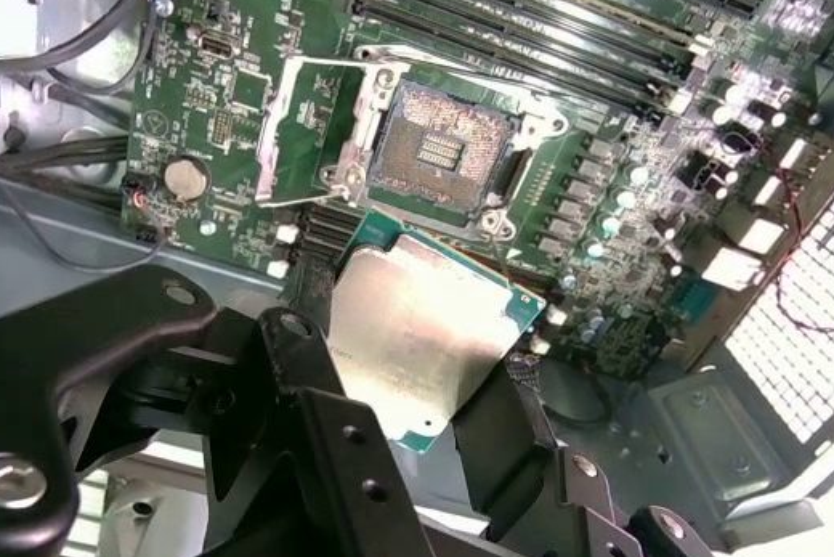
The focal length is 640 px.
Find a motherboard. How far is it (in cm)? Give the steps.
Location: (610, 145)
Endpoints: (127, 183), (810, 183)
Apparent size = 810 - 127 = 683 px
Actual size ≈ 31.9 cm
Distance = focal length · actual size / apparent size = 640 · 31.9 / 683 = 29.9 cm
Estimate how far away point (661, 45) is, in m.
0.270
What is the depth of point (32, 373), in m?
0.077
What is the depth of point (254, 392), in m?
0.105
